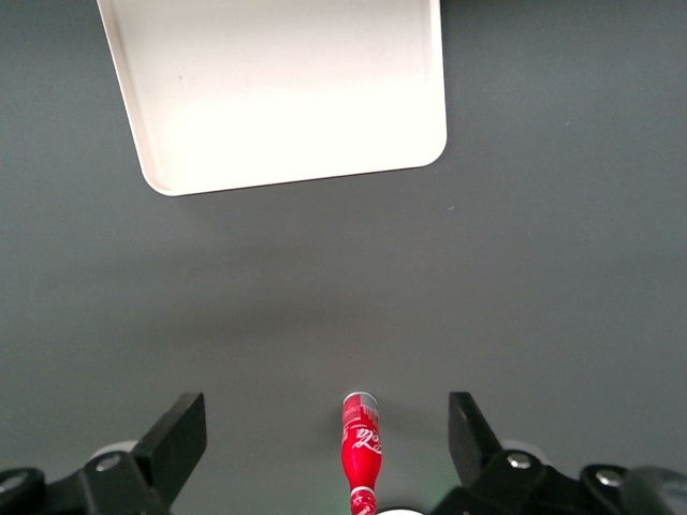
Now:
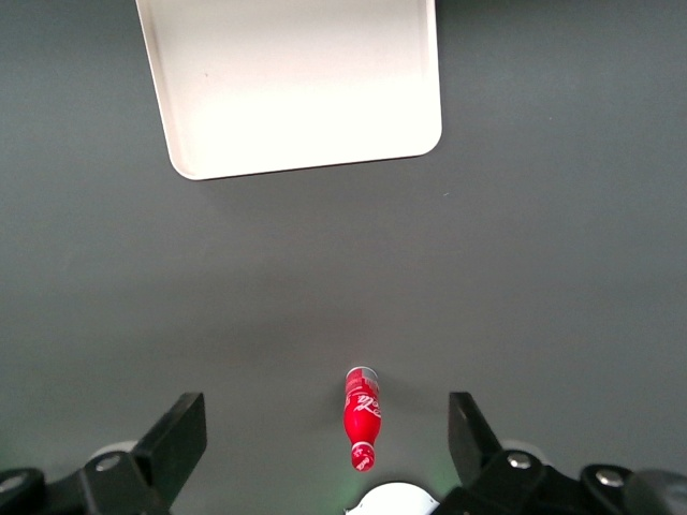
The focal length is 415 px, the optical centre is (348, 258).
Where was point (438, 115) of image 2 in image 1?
[442, 121]
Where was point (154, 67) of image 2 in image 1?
[119, 70]
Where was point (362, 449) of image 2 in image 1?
[362, 495]
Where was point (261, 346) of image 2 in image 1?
[250, 372]
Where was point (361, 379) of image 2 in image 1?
[359, 407]
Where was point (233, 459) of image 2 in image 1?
[224, 489]
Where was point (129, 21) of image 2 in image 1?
[89, 17]
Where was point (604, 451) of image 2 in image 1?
hidden
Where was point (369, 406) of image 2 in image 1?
[369, 441]
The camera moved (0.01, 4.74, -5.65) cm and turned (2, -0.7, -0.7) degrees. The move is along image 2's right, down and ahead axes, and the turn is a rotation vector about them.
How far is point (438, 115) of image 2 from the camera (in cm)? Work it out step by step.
In image 1: (442, 121)
Lens distortion: small
With the camera's turn undone = (442, 121) rotated by (-2, 0.7, 0.7) degrees = (448, 138)
Shift in y = 138 - 115 = 23 px
Pixels from centre = 138 - 258 = -120 px
Depth = (focal length · move down - pixels from centre · move ahead) / shift = (415 · 4.74 - (-120) · (-5.65)) / 23 = (1967.1 - 678) / 23 = 1289.1 / 23 = 56.0 cm
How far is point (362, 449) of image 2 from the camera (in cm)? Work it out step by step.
In image 1: (362, 495)
Lens distortion: small
With the camera's turn undone = (362, 495) rotated by (-2, 0.7, 0.7) degrees = (364, 515)
Shift in y = 515 - 449 = 66 px
Pixels from centre = 515 - 258 = 257 px
Depth = (focal length · move down - pixels from centre · move ahead) / shift = (415 · 4.74 - 257 · (-5.65)) / 66 = (1967.1 - (-1452.05)) / 66 = 3419.15 / 66 = 51.8 cm
